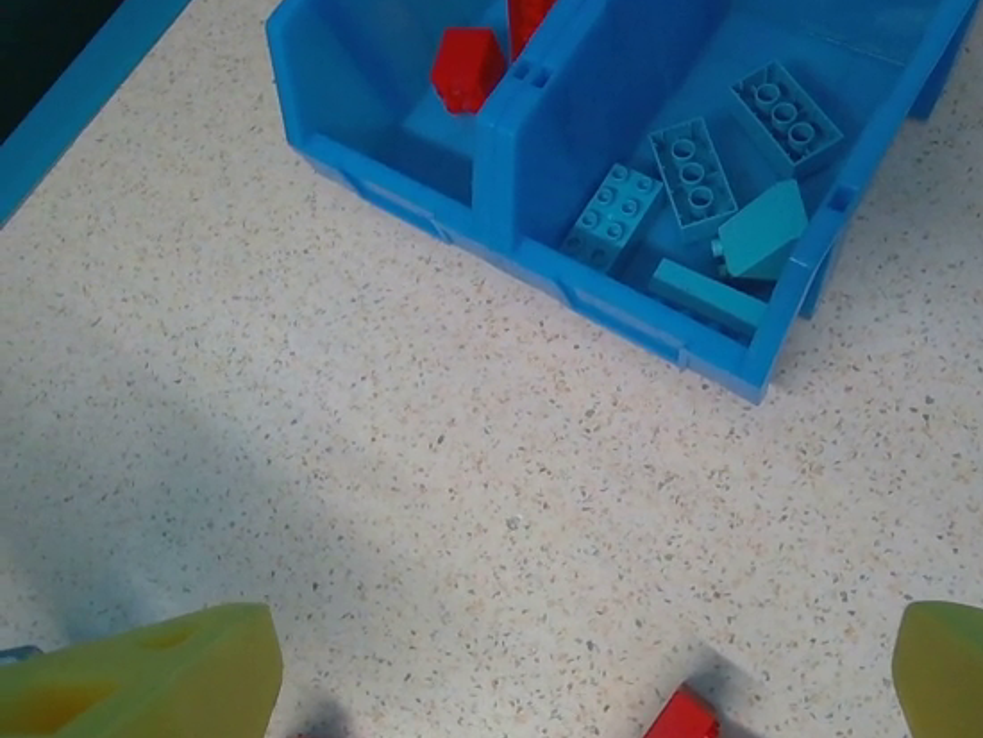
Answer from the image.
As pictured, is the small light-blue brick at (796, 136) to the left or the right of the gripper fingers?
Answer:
right
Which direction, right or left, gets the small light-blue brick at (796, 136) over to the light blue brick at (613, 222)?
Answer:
left
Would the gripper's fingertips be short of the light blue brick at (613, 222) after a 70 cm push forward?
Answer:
no
